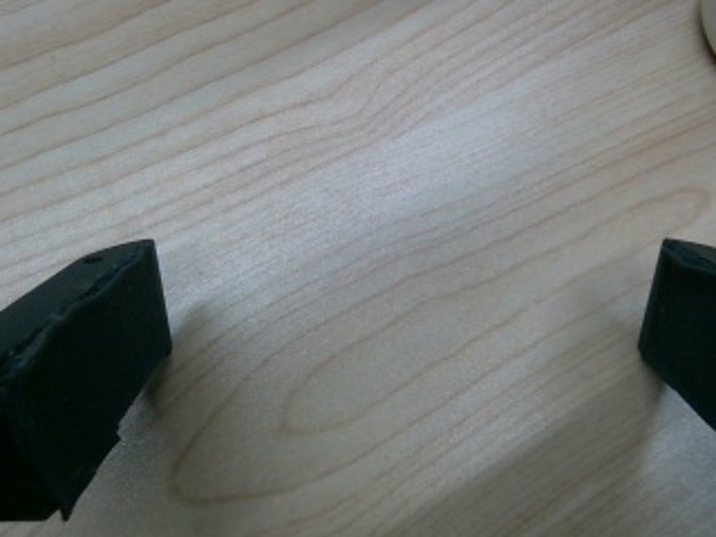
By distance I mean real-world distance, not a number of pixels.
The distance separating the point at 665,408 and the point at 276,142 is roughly 4 inches.
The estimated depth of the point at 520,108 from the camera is 5 inches.
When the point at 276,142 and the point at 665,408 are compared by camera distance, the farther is the point at 276,142.
